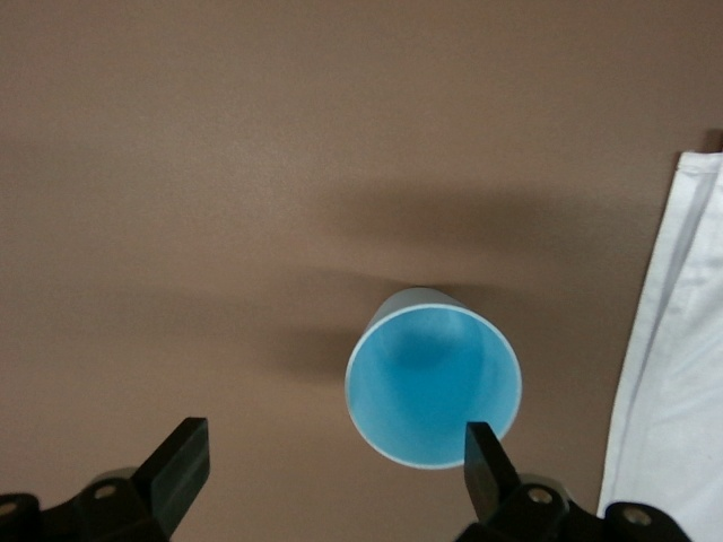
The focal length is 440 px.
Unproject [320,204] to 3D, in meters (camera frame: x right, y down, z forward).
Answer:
(-0.027, -0.042, 0.260)

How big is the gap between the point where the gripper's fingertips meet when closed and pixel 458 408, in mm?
90

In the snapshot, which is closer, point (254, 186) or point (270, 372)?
point (254, 186)

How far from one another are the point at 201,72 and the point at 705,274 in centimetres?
31.5

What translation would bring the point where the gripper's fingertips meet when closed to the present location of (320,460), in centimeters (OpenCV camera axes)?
(-1.9, 6.0, 12.6)

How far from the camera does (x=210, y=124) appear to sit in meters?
0.26

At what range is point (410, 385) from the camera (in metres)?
0.26

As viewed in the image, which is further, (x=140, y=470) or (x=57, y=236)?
(x=57, y=236)

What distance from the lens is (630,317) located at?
26.3 cm

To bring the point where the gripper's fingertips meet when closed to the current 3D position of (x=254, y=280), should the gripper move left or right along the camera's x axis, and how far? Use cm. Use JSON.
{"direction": "left", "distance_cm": 5.8}

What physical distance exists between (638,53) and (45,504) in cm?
47.2

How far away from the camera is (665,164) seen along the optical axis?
24.6 centimetres

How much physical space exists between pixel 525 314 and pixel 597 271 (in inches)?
1.90

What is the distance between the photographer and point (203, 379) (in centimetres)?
28.4

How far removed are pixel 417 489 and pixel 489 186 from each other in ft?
0.66

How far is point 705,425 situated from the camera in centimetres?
27.2

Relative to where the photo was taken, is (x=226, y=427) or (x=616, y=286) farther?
(x=226, y=427)

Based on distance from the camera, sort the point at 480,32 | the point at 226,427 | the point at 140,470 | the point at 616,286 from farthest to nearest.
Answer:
the point at 226,427
the point at 616,286
the point at 480,32
the point at 140,470

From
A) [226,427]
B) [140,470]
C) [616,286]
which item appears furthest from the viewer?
[226,427]

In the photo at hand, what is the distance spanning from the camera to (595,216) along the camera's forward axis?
253 mm

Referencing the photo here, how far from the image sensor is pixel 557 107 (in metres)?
0.24

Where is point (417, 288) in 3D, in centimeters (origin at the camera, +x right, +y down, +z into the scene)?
(3.1, 0.8, 26.2)

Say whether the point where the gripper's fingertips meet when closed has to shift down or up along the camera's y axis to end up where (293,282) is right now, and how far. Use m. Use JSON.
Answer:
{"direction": "up", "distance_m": 0.058}

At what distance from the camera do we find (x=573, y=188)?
25.1 centimetres

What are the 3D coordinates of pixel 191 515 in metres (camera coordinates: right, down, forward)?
(-0.121, 0.167, 0.302)

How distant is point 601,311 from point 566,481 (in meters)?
0.12

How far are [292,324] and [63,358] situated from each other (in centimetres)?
15.5
